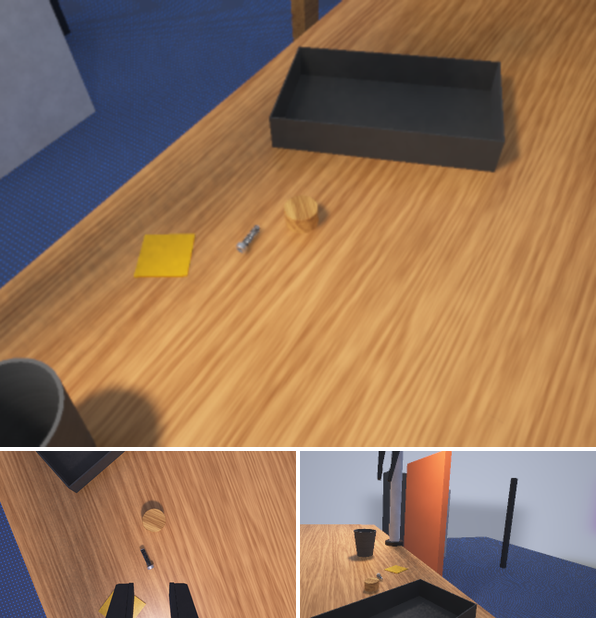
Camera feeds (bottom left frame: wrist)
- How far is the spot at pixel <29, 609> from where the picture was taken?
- 127.0 cm
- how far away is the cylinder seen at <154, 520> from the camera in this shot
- 38.4 cm
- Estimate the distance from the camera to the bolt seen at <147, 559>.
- 39.9 cm
